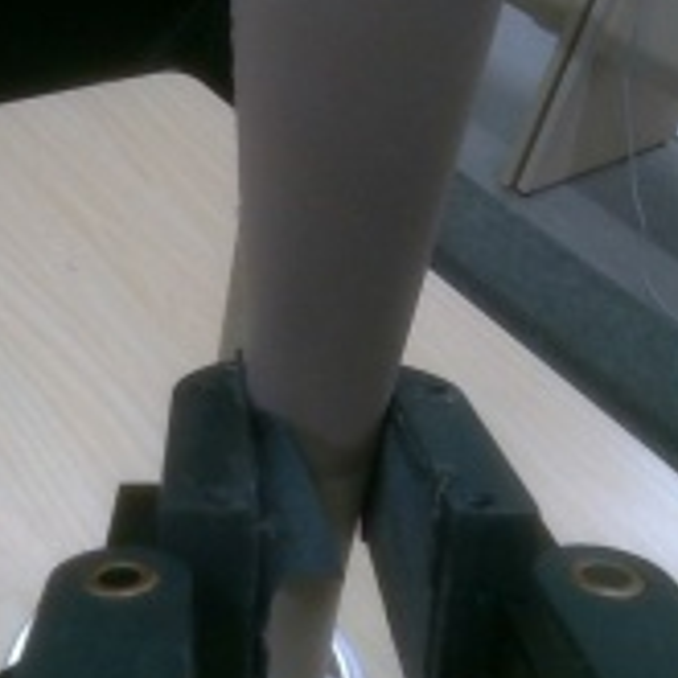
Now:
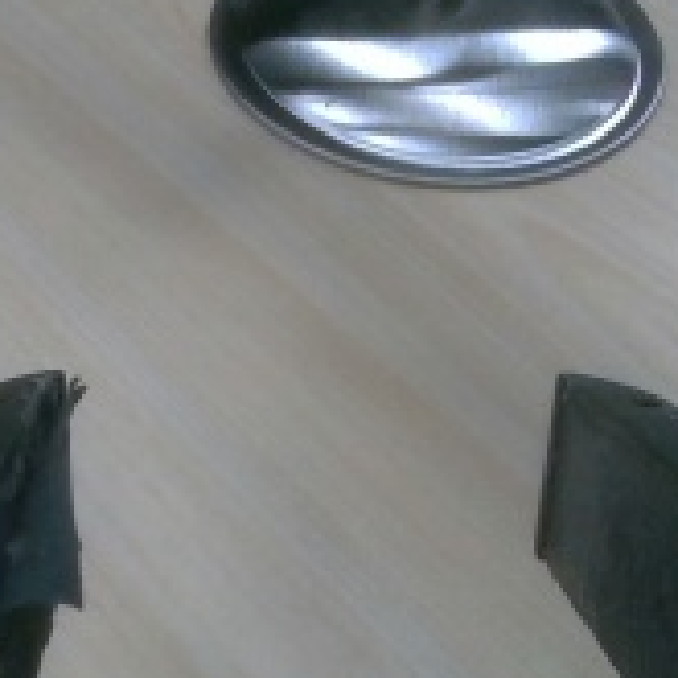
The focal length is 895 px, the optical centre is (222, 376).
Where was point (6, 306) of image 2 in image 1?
out of view
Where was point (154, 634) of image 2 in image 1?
out of view
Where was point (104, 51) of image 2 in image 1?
out of view
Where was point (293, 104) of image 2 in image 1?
out of view
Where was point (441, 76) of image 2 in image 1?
out of view
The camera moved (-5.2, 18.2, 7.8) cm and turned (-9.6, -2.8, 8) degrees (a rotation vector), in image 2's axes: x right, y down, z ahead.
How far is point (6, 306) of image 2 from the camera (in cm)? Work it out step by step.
In image 1: out of view, so can't triangulate
Depth ≈ 23.4 cm
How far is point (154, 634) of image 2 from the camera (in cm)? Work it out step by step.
In image 1: out of view, so can't triangulate
Depth ≈ 18.6 cm
